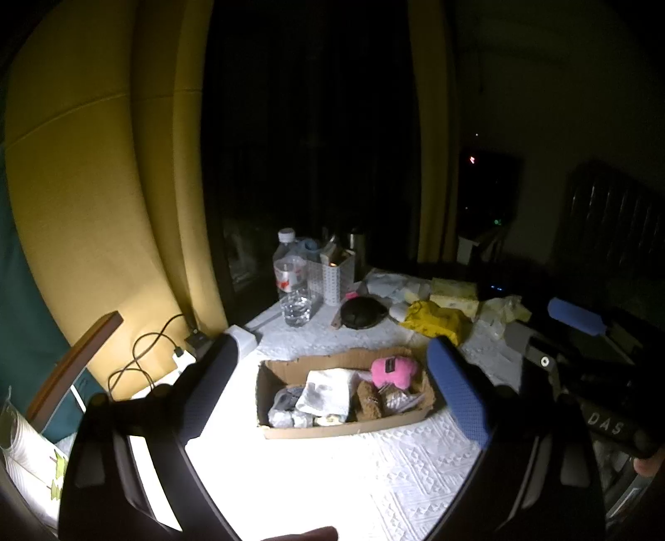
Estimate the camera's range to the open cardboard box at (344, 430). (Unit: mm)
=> roughly 323 mm
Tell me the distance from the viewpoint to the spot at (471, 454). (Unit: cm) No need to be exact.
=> roughly 28 cm
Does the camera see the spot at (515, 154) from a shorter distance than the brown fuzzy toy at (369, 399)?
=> no
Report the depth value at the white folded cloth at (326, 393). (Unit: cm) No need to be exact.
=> roughly 37 cm
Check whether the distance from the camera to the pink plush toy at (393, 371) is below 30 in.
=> yes
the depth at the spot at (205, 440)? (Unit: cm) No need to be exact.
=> roughly 31 cm
